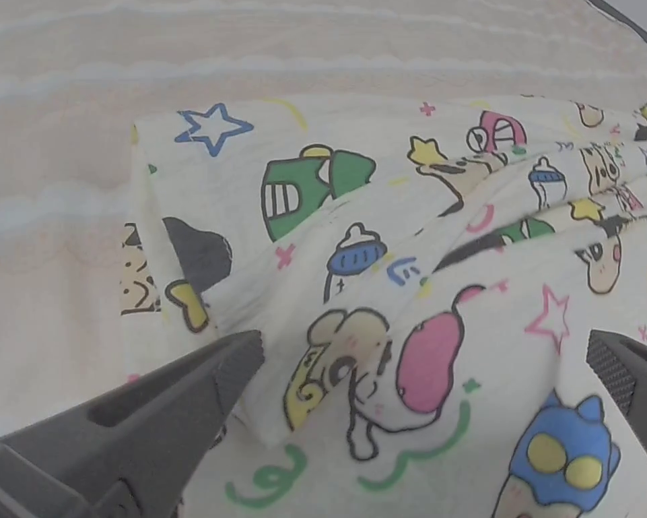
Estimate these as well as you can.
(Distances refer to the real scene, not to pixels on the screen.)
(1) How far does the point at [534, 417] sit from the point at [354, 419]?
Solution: 5.6cm
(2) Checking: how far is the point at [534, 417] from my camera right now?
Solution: 9.6cm
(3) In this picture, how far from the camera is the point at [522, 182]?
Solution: 13.6cm
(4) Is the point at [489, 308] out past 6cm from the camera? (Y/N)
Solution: Y
